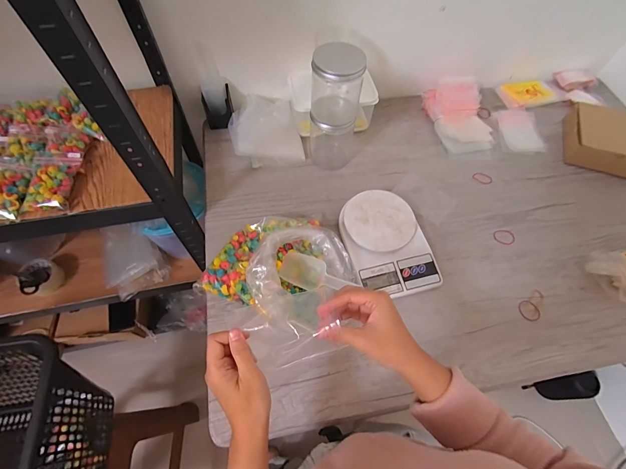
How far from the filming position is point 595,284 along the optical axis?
1.896 ft

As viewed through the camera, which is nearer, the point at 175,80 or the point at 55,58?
the point at 55,58

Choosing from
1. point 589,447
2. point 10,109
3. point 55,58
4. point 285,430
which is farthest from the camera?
point 589,447

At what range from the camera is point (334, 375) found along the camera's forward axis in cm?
50.4

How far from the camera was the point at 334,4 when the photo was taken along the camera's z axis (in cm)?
62.7

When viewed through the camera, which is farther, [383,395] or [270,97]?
[270,97]

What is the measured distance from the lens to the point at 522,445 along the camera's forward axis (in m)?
0.304

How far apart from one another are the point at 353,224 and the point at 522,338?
0.343m

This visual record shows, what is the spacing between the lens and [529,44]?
0.806 m

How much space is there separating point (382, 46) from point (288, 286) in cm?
58.2

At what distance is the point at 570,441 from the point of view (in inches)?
43.57

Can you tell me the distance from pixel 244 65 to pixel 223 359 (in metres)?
0.636

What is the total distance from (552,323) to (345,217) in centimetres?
40.2

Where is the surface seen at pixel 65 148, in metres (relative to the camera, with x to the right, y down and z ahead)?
(-0.442, -0.154, 0.575)

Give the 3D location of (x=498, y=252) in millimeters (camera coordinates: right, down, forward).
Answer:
(357, 35, 619)

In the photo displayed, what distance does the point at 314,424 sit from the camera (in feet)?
1.546

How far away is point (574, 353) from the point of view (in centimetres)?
53.0

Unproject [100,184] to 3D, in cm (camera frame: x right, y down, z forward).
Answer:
(-37.8, -9.0, 57.1)

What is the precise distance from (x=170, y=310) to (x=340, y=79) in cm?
100.6

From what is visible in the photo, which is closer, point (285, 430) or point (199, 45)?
point (285, 430)

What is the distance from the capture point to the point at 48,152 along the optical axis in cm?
57.1

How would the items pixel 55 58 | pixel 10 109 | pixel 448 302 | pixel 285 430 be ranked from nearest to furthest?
1. pixel 55 58
2. pixel 285 430
3. pixel 448 302
4. pixel 10 109

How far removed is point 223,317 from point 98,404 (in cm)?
34.3
